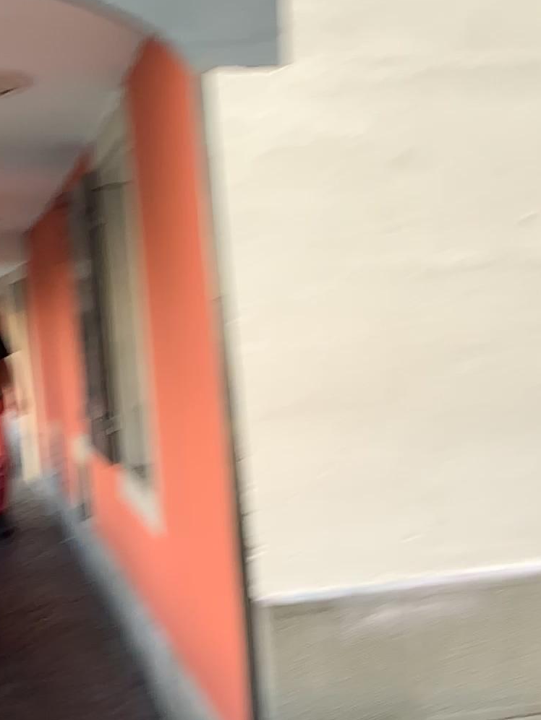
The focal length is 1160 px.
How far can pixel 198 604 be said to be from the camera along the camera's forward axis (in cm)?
322

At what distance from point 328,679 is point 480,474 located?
653 mm

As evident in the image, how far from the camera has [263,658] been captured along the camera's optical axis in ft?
9.14

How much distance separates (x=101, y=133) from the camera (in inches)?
180

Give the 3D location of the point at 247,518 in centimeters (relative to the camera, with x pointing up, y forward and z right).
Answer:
(-39, 280, -6)

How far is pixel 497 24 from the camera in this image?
2.95 metres

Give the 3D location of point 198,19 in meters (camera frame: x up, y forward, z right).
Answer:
(0.79, 2.79, -0.17)

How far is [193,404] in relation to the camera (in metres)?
3.04

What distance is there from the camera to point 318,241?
9.37 ft

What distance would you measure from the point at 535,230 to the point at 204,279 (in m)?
0.85

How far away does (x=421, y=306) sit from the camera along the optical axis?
292 centimetres

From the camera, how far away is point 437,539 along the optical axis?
293 centimetres

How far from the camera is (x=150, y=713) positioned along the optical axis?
406 centimetres

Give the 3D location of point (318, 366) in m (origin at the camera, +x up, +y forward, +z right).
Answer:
(-0.02, 2.85, 0.12)
